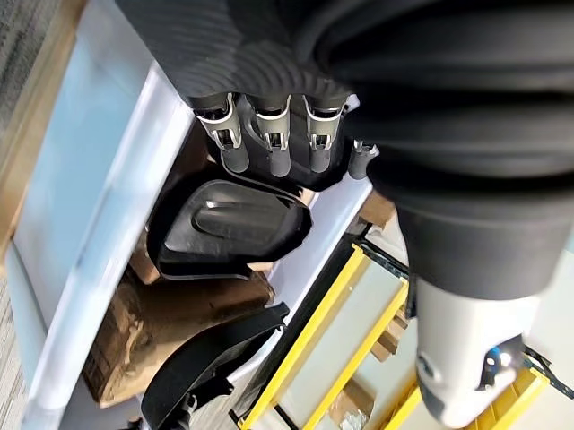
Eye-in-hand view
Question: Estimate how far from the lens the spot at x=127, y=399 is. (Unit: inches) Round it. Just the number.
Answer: 14

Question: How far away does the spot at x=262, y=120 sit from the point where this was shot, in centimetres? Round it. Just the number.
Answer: 15

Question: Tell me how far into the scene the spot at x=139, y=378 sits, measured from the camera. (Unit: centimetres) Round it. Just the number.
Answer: 35

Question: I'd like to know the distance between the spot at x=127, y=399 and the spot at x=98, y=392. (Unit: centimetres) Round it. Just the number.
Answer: 4

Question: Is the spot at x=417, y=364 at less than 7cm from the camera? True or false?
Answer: False.

